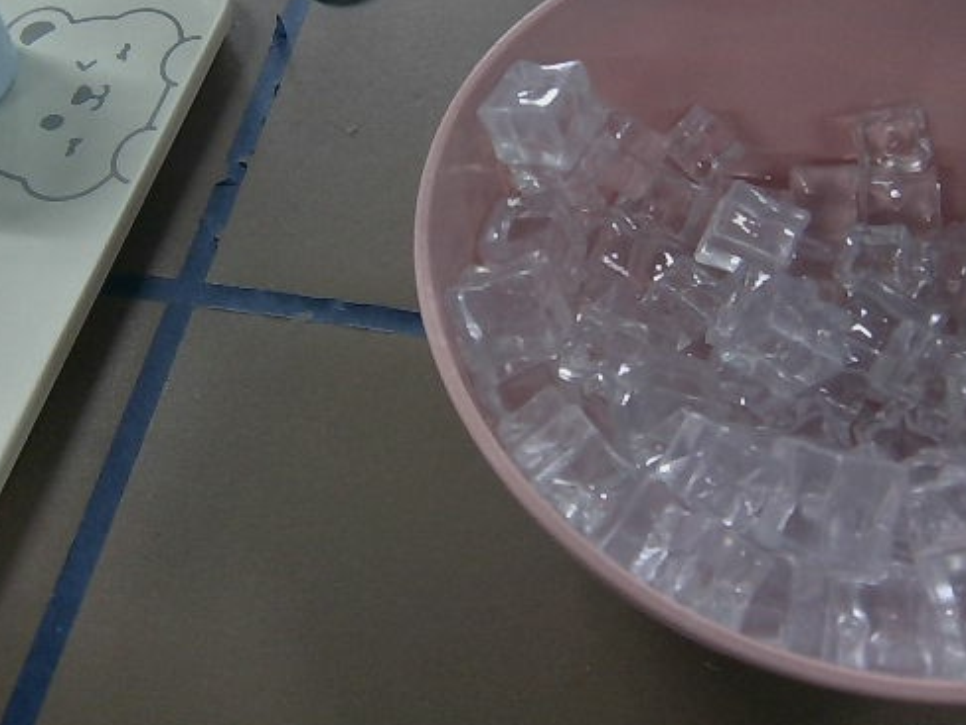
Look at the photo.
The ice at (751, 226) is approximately 1.0 in in width.
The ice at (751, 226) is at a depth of 10.3 in.
